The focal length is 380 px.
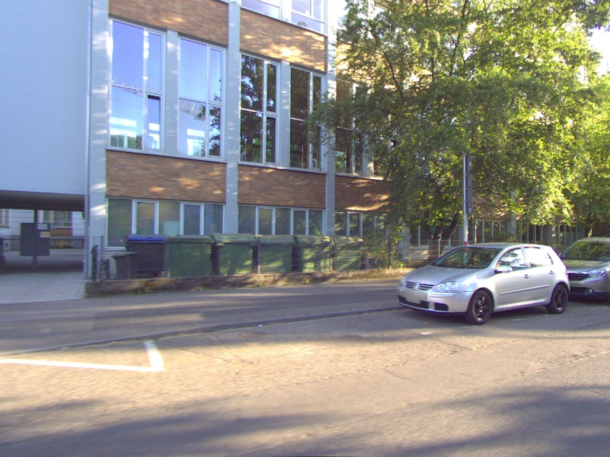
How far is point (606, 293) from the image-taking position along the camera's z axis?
905 cm

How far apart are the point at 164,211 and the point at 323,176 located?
22.8 ft

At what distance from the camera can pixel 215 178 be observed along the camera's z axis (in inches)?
582

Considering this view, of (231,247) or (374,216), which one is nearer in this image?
(231,247)

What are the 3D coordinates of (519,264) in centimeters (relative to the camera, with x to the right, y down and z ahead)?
(443, 72, 758)

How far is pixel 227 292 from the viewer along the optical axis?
9697 mm

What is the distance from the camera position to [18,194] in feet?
49.5

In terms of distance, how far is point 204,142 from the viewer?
14775 mm

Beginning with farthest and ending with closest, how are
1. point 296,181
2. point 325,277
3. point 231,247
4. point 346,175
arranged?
1. point 346,175
2. point 296,181
3. point 325,277
4. point 231,247

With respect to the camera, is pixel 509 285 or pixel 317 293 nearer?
pixel 509 285

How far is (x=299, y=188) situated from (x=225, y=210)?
3418 millimetres

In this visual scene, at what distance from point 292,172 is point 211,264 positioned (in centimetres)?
676

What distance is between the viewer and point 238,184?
1522cm

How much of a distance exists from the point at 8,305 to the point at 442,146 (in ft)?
35.9

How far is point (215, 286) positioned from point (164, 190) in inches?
203

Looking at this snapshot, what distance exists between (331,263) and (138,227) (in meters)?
7.00

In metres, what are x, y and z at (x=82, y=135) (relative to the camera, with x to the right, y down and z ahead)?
(-8.12, -3.25, 14.11)

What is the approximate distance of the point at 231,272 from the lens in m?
11.1

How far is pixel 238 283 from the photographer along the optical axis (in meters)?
10.9

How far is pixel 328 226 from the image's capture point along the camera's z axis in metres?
17.1

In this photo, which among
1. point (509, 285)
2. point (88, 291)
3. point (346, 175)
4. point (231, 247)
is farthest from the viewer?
point (346, 175)

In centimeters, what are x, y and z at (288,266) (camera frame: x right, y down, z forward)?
(-54, 116, 1196)

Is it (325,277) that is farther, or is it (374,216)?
(374,216)
